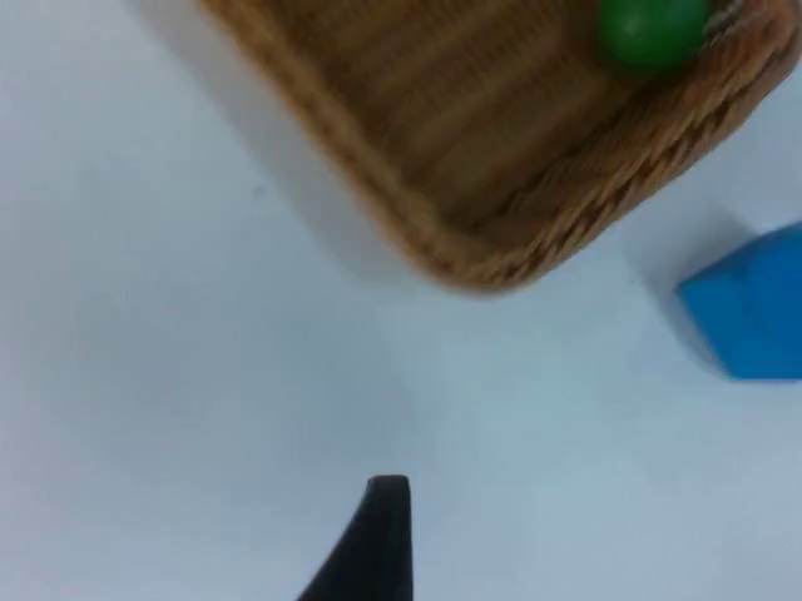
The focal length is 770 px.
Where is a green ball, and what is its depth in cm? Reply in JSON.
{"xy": [648, 26], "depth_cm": 31.4}
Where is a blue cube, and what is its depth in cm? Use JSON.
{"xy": [752, 319], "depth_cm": 30.0}
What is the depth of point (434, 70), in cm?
32.3
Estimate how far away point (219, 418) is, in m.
0.32
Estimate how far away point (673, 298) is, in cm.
33.6
